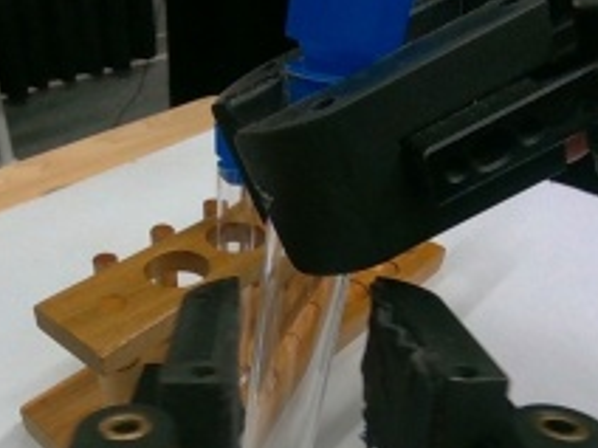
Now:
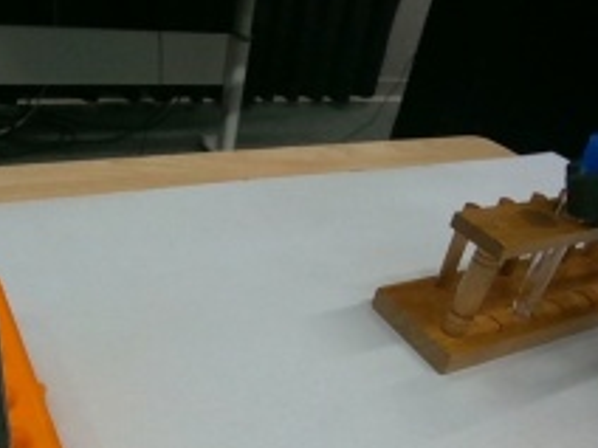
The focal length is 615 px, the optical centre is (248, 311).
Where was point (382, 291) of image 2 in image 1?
[27, 411]
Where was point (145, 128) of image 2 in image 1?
out of view
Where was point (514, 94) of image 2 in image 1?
[272, 25]
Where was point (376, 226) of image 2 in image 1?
[53, 280]
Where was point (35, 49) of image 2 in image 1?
out of view
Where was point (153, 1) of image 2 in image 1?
out of view
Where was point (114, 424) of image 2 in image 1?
out of view
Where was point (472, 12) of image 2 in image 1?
out of view
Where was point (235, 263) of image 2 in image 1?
out of view
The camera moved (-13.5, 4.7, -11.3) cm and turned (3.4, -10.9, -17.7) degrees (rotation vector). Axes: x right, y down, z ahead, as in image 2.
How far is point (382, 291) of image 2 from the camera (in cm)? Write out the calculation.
In image 1: (27, 411)
Lens distortion: small
Corrected for the turn = (27, 411) rotated by (-3.4, 10.9, 17.7) degrees = (125, 391)
Parallax in x = 125 - 382 = -257 px
Pixels from centre = 125 - 248 = -123 px
Depth = (focal length * move right - pixels from centre * move ahead) / parallax = (615 * (-13.5) - (-123) * (-11.3)) / (-257) = (-8302.5 - 1389.9) / (-257) = -9692.4 / (-257) = 37.7 cm
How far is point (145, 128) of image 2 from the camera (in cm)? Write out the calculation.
In image 1: out of view, so can't triangulate
Estimated depth ~ 216.2 cm
